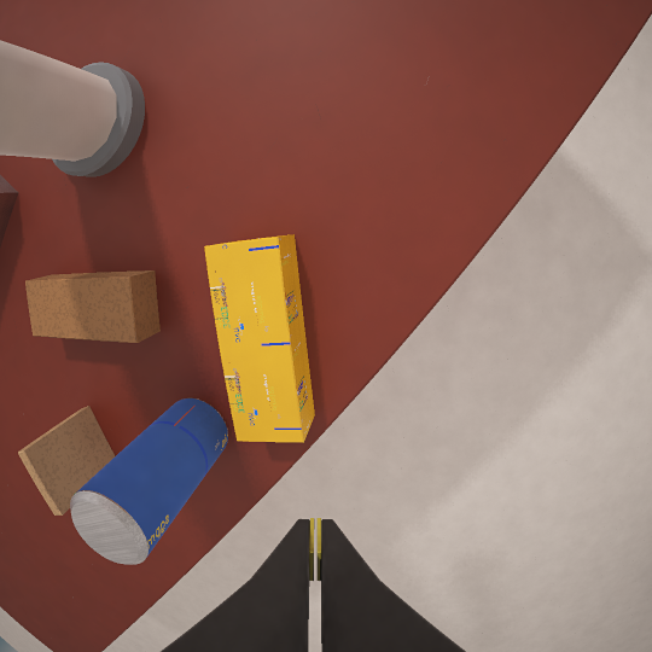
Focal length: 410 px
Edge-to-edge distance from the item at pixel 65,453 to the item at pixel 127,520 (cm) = 8.0cm
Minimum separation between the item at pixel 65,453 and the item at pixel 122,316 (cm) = 7.3cm
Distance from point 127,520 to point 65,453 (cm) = 15.4cm
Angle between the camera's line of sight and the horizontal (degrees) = 73 deg
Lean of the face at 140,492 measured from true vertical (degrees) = 0 deg
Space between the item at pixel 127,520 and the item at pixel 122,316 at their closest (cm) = 5.4cm
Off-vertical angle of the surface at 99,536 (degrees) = 90 deg
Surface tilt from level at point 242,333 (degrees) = 0 deg
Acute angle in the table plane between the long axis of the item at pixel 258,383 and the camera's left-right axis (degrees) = 84 deg
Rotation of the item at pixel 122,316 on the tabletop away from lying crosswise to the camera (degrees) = 0 deg
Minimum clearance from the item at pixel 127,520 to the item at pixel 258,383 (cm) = 2.4cm
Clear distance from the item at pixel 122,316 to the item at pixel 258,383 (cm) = 6.2cm
